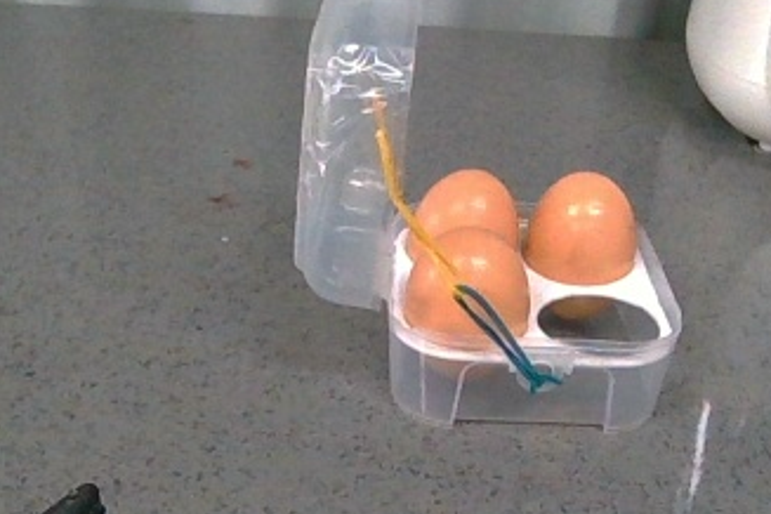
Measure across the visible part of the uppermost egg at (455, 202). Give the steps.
Real size ≈ 3.5 cm
Edge pixels: (422, 198), (515, 211)
Size in the image = √((515 - 422)² + (211 - 198)²) = 94 px
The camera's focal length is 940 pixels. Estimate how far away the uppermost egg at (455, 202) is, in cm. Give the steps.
Distance = focal length × real size / size in the image = 940 × 3.5 / 94 = 35.0 cm
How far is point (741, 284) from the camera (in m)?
0.426
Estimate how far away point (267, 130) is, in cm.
55.0
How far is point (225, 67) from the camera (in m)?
0.650
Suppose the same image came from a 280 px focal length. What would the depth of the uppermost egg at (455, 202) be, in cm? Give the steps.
Distance = focal length × real size / size in the image = 280 × 3.5 / 94 = 10.4 cm
